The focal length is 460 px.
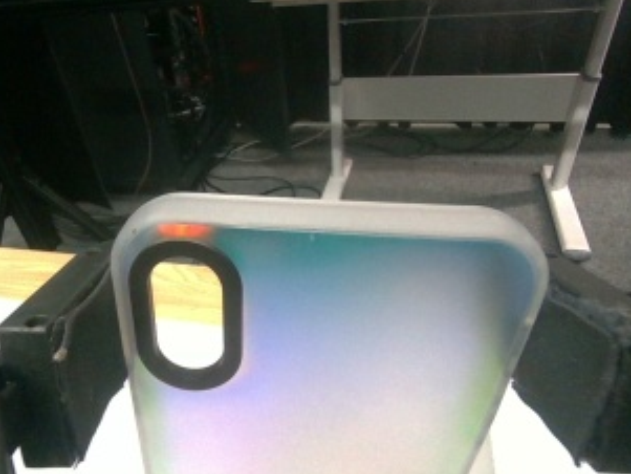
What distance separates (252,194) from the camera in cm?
176.0

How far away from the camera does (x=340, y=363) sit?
7.8 centimetres

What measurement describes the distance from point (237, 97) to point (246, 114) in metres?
0.09

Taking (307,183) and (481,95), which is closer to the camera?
(481,95)

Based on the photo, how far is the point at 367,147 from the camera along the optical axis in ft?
6.53

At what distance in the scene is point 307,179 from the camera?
5.971 feet

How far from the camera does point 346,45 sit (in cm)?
162.8

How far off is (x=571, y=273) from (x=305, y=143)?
2008mm

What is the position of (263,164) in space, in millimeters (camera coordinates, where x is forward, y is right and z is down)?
(1930, -227, -308)

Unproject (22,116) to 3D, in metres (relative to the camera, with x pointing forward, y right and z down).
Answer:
(1.303, -0.900, -0.372)

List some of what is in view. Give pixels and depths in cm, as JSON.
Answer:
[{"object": "translucent phone case", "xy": [346, 368], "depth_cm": 7.8}]

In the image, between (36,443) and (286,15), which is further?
(286,15)

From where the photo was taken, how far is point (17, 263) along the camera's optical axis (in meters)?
0.49

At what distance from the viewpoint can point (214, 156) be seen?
1957 mm

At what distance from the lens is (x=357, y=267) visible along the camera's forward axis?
7.0cm

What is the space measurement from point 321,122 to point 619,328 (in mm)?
2119

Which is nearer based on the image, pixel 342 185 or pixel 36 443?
pixel 36 443

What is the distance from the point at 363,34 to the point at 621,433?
66.93 inches
